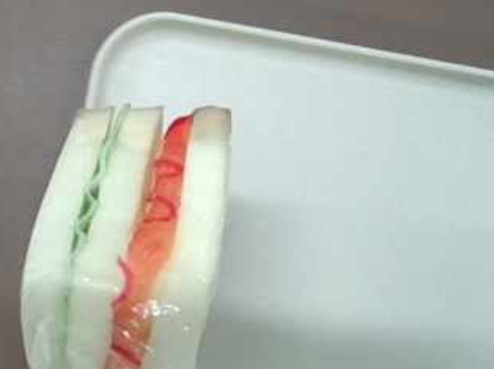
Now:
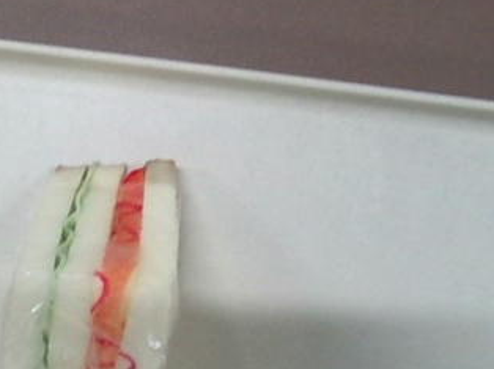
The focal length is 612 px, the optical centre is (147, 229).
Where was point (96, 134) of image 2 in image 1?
[246, 92]
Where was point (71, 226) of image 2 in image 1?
moved
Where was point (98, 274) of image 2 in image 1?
moved
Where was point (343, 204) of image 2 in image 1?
[437, 159]
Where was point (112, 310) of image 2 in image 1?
moved
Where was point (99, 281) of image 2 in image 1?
moved
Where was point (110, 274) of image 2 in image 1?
moved
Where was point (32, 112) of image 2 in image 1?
[196, 72]
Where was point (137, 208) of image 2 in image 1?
moved
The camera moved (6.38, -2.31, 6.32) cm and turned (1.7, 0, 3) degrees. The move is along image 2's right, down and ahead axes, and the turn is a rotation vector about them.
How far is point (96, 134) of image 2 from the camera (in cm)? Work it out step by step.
Match in image 1: (246, 92)
Lens distortion: small
Corrected for the turn = (246, 92) rotated by (-1.7, 0, -3) degrees = (239, 106)
Parallax in x = 239 - 96 = 143 px
Pixels from centre = 239 - 147 = 92 px
Depth = (focal length * move right - pixels from centre * move ahead) / parallax = (612 * 6.38 - 92 * 6.32) / 143 = (3904.56 - 581.44) / 143 = 3323.12 / 143 = 23.2 cm
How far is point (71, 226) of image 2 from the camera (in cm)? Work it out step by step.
Match in image 1: it moved, so can't triangulate
Depth: about 18.2 cm
